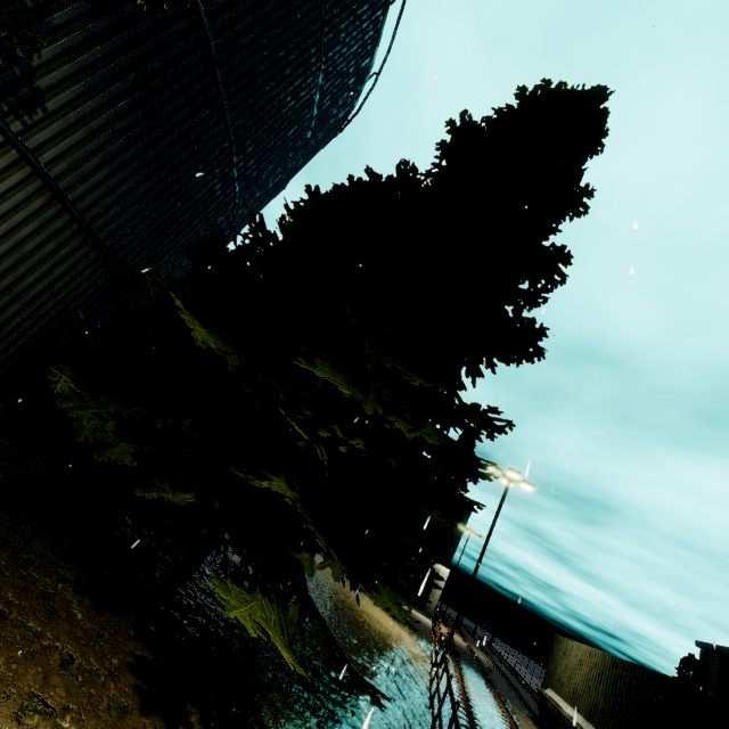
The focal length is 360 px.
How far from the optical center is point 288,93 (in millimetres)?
7574

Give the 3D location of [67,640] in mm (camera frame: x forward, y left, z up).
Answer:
(3396, 2765, -2574)

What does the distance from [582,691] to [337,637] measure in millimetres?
12778

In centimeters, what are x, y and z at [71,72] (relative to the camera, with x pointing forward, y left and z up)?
(413, 332, 331)

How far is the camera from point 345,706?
6012 mm

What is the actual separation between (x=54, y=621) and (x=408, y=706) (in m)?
9.19

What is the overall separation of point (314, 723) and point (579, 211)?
39.5ft

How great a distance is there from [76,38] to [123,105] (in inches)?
29.4

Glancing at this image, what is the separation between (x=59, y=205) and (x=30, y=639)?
4.79 meters

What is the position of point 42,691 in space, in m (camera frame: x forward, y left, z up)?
(2.84, 2.51, -2.55)

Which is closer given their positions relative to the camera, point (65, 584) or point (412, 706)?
point (65, 584)

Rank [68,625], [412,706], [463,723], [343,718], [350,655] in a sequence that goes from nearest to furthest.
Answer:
[68,625]
[343,718]
[350,655]
[412,706]
[463,723]

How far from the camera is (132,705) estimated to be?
3.31 m

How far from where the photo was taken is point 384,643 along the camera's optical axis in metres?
12.6

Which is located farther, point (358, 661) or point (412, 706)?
point (412, 706)

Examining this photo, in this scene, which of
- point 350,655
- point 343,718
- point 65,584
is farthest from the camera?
point 350,655

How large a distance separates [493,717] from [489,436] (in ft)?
49.0

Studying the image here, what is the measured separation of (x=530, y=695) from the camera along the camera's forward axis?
2742 cm

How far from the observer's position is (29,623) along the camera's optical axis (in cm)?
325

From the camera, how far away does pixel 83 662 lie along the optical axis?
10.9ft

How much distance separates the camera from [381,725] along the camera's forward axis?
6.31 meters

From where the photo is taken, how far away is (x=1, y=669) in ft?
9.04

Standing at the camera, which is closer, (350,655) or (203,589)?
(203,589)
